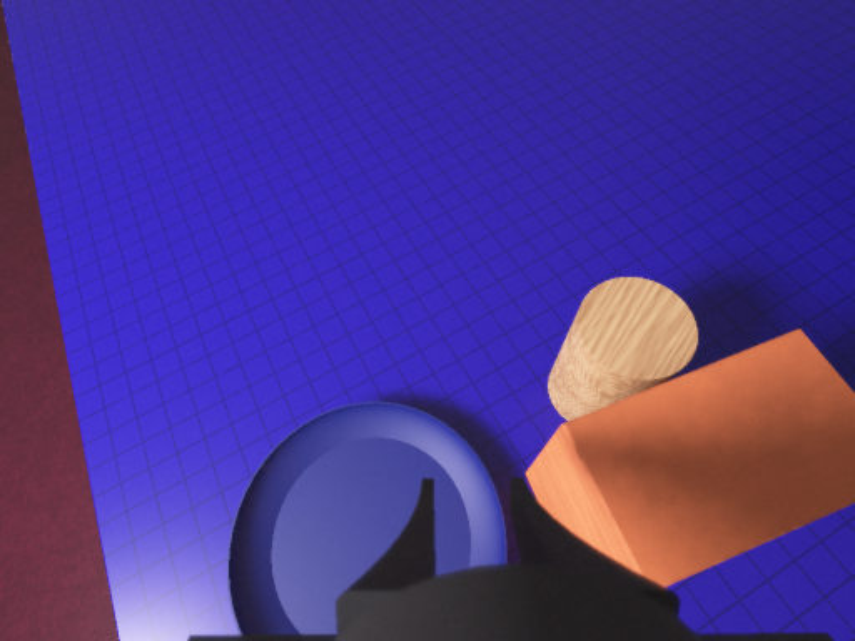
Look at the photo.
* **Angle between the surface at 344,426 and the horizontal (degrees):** 34
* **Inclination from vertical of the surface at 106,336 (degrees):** 90
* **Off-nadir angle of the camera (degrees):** 27
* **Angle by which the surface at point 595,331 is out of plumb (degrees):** 90
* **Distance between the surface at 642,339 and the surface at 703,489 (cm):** 7
